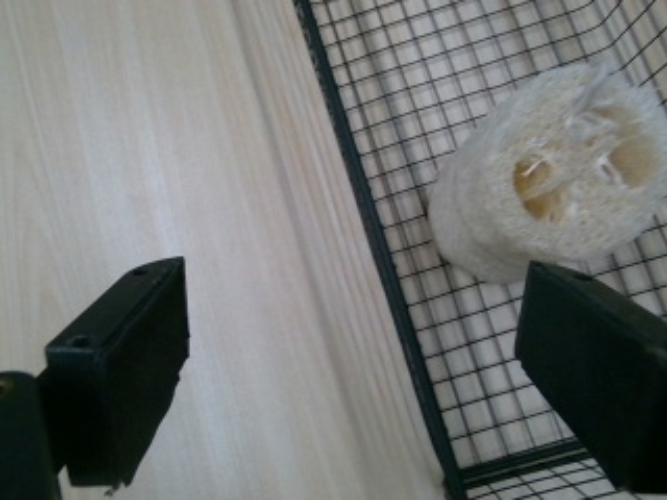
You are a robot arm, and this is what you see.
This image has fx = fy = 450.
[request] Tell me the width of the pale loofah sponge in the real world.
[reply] 2.3 inches
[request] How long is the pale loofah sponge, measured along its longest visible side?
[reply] 3.7 inches
